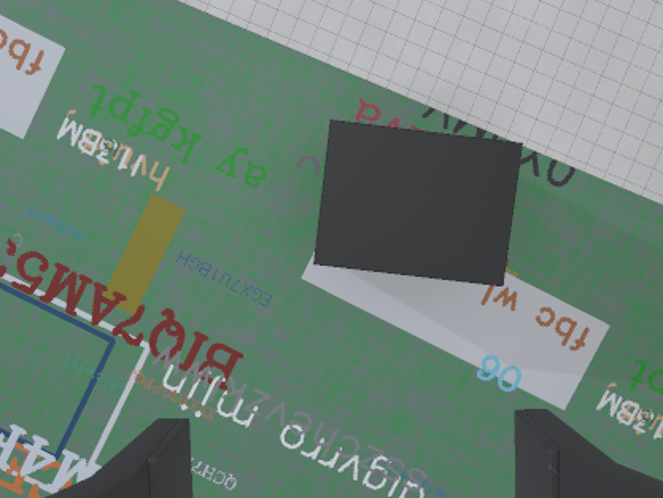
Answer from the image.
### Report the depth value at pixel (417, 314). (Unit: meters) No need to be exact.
0.26 meters.

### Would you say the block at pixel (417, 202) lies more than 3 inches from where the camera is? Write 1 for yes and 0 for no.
1

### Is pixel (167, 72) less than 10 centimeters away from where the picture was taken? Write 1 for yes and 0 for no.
0

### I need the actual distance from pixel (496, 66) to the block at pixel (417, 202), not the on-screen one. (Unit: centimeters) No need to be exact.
9 centimeters.

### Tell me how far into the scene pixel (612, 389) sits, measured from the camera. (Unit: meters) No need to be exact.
0.26 meters.

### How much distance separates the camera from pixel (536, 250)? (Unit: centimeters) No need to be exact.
26 centimeters.

